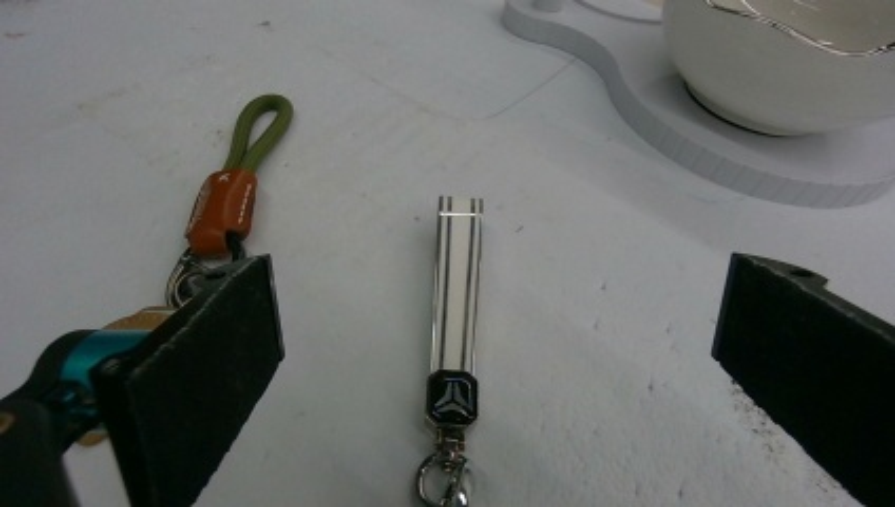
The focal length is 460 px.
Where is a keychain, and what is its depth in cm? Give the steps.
Pixel: (452, 387)
Edges: (431, 350), (473, 354)
Size in the image = √((473 - 431)² + (354 - 350)²) = 42 px
True size ≈ 1.4 cm
Depth = focal length · true size / size in the image = 460 · 1.4 / 42 = 15.3 cm
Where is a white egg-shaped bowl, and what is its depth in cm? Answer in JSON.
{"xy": [784, 62], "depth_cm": 19.1}
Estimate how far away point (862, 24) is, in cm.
23.8
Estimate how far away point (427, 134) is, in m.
0.24
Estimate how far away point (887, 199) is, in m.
0.24
